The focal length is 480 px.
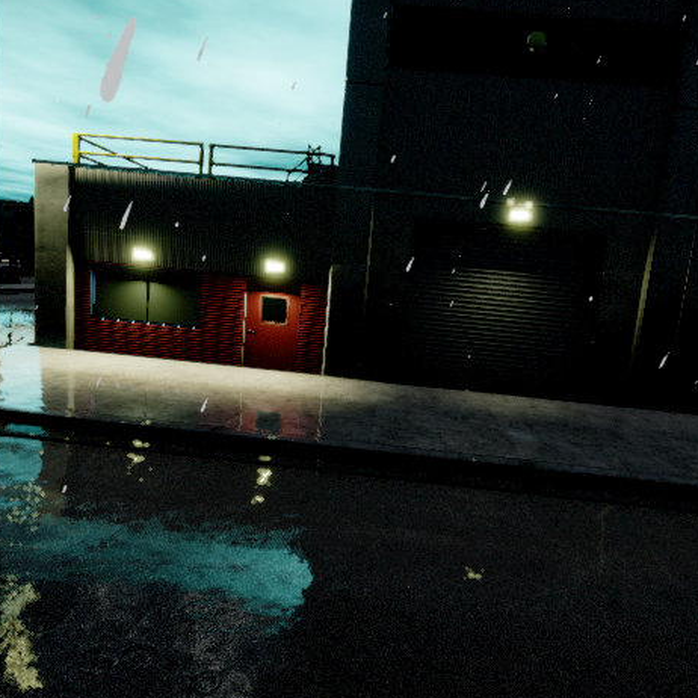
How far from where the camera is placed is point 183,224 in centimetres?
1310

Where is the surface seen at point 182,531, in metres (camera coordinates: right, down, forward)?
(-1.82, 2.00, 5.46)

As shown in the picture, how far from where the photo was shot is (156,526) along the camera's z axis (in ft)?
18.1

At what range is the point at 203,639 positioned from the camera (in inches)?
154

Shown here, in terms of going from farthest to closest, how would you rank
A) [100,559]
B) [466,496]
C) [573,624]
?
[466,496], [100,559], [573,624]

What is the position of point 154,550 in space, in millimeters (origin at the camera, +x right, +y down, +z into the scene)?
(-1956, 2048, 5065)

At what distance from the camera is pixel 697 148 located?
1116 centimetres

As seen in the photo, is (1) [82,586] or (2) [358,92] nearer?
(1) [82,586]

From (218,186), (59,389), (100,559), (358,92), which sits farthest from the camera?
(218,186)

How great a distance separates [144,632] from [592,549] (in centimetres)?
482

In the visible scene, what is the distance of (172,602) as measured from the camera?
4323 mm

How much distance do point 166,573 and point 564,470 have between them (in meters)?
5.69

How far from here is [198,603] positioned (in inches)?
170

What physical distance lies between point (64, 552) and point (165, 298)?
9.51 m

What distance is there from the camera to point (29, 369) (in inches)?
440

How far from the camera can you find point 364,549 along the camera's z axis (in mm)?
5321

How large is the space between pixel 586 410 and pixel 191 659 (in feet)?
34.5

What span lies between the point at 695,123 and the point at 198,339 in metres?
13.7

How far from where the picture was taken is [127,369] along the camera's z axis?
11931 millimetres

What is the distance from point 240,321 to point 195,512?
313 inches

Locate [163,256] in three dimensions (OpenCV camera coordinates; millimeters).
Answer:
(-4923, -2498, 13275)

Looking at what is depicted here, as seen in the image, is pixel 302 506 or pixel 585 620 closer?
pixel 585 620

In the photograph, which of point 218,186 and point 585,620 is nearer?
point 585,620
